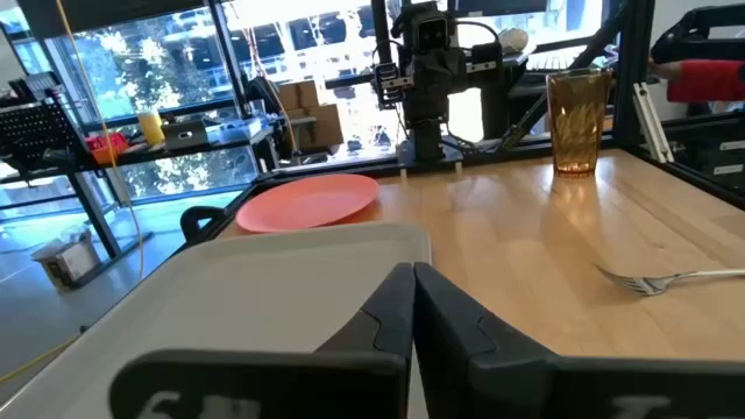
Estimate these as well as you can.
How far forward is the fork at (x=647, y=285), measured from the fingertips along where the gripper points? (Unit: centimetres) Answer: 20.5 cm
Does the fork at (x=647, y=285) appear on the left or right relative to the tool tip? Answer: Right
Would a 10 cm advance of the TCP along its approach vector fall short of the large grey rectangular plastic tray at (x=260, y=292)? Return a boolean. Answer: True
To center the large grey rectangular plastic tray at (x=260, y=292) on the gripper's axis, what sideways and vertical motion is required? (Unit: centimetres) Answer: Left by 14.6 cm, then down by 18.2 cm
